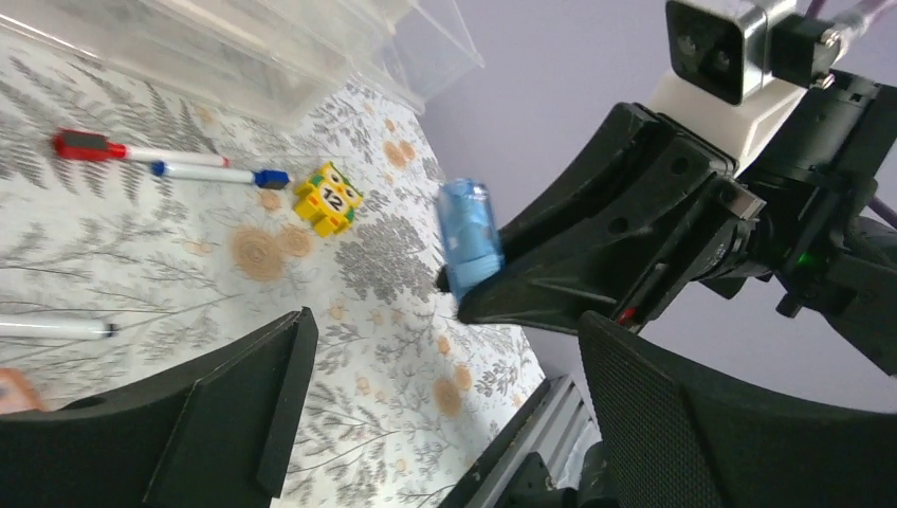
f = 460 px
Suppose one were moved onto the camera's line of sight to the other, both keeping their distances. Which of the translucent blue plastic capsule at (x=472, y=246) or the blue-capped marker at (x=269, y=179) would do the blocking?
1: the blue-capped marker 2: the translucent blue plastic capsule
=> 2: the translucent blue plastic capsule
Project the centers of the blue-capped marker at (x=269, y=179) and the red-capped marker at (x=79, y=145) onto the image's horizontal axis. Which end of the resulting interval, left or right, comes from the red-capped marker at (x=79, y=145)?
1: left 2: right
=> 1: left
If the two objects switched spots, which would shift left in the camera's view, the red-capped marker at (x=79, y=145) or the blue-capped marker at (x=269, y=179)?
1: the blue-capped marker 2: the red-capped marker
=> 1: the blue-capped marker
Sorting by position in the frame with the lowest in the image listed first, which of the translucent blue plastic capsule at (x=472, y=246) or the red-capped marker at (x=79, y=145) comes first?
1: the red-capped marker 2: the translucent blue plastic capsule
=> 2: the translucent blue plastic capsule
